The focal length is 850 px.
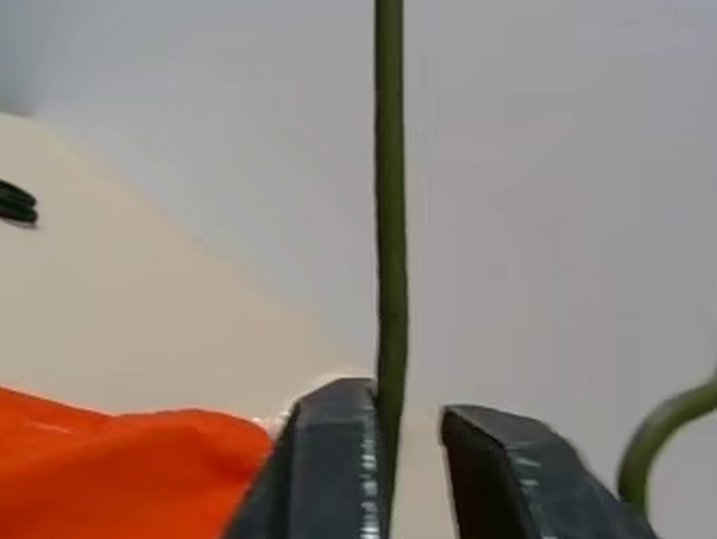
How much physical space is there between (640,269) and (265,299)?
328mm

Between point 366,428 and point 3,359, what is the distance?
437 mm

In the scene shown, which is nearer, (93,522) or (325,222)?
(93,522)

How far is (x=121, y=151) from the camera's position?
0.840m

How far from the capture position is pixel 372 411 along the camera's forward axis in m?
0.084

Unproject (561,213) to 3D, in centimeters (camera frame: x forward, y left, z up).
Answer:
(67.1, -15.9, 4.3)

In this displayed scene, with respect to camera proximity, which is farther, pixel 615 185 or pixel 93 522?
pixel 615 185

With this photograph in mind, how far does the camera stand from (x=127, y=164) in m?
0.837

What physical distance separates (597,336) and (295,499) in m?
0.620

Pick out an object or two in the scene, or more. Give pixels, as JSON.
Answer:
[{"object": "wire", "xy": [387, 108]}]

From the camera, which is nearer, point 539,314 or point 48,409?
point 48,409

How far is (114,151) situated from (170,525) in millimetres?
558

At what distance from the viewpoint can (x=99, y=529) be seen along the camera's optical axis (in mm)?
330

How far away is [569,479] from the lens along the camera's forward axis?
7.2 cm

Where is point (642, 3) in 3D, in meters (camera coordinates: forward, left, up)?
(0.649, -0.211, 0.196)

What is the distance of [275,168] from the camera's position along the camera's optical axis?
30.60 inches

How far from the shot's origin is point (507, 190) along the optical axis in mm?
689

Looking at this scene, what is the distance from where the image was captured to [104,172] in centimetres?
84.9
